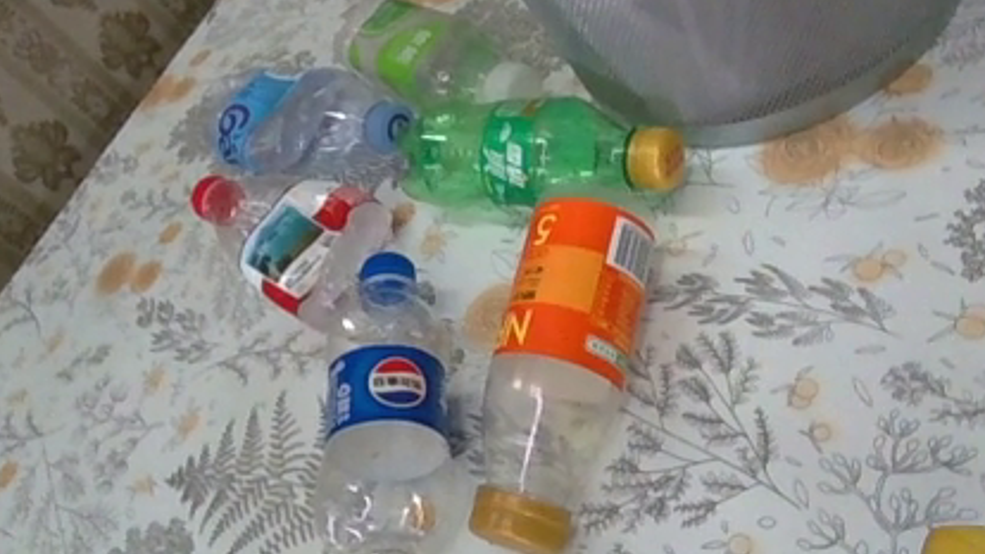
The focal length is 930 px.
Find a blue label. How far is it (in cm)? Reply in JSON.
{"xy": [379, 381], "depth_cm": 42.3}
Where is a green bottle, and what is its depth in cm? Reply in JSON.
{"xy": [517, 153], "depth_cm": 46.7}
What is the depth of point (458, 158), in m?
0.504
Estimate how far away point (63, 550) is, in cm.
55.5
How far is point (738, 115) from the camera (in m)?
0.451
